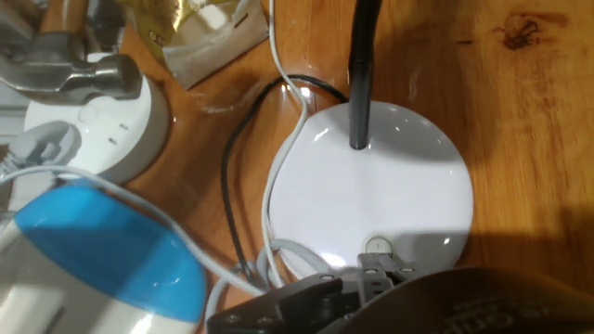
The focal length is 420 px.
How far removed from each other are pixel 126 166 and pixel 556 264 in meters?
0.31

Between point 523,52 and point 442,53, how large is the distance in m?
0.06

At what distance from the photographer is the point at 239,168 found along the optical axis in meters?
0.32

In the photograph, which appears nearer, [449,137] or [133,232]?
[133,232]

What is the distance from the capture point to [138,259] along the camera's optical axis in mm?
276

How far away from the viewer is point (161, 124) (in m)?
0.32

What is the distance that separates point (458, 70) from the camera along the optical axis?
33.6 centimetres

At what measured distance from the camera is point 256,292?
255 mm

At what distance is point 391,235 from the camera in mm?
269

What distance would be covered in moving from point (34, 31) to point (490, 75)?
1.141 feet

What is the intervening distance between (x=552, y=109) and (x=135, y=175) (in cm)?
32.0

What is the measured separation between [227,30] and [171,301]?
197mm

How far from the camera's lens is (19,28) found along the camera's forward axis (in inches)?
11.91

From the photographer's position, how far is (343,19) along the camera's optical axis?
0.36 metres

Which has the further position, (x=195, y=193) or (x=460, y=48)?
(x=460, y=48)

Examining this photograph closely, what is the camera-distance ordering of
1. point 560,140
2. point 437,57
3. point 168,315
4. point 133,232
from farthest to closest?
point 437,57 → point 560,140 → point 133,232 → point 168,315

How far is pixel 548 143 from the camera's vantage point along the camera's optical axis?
0.31m

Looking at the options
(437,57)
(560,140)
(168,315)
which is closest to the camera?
(168,315)

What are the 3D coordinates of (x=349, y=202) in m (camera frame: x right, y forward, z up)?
(0.031, 0.278, -0.022)

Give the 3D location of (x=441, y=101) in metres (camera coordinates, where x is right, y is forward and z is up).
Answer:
(0.108, 0.328, 0.052)

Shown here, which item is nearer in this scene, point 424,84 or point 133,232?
point 133,232

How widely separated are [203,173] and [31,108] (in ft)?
0.46

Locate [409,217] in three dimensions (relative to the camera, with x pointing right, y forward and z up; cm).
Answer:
(6.9, 27.2, -3.2)
